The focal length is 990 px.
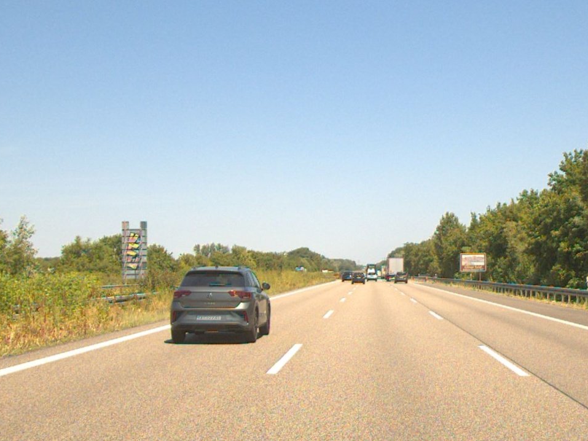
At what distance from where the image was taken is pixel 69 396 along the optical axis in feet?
40.0

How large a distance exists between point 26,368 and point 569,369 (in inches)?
329

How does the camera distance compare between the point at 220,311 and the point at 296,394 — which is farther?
the point at 220,311

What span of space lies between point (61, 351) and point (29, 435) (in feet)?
31.3

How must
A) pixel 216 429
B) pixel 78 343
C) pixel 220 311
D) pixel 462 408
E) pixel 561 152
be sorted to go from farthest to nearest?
pixel 561 152, pixel 78 343, pixel 220 311, pixel 462 408, pixel 216 429

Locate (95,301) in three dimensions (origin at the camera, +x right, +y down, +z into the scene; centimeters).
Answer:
(-517, 204, 2662)

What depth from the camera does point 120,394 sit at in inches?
487

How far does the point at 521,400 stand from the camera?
11.6 m

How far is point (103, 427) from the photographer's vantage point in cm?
975

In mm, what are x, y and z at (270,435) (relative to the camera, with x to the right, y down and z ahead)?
(-222, 1889, 9168)

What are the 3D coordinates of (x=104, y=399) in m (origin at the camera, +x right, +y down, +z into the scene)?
(-2.21, 2.00, 11.81)

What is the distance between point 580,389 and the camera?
40.9ft

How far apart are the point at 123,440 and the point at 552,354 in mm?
10746

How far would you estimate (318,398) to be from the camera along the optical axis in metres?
11.8

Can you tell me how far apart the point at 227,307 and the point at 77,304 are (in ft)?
25.6

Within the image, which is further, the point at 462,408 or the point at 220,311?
the point at 220,311

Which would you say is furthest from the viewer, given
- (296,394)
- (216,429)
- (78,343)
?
(78,343)

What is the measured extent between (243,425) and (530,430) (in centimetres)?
283

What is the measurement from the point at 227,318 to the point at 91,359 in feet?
8.70

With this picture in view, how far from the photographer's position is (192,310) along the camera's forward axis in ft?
61.0

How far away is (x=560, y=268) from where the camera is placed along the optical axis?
63574 millimetres

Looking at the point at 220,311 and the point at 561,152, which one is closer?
the point at 220,311

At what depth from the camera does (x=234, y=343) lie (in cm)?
1898
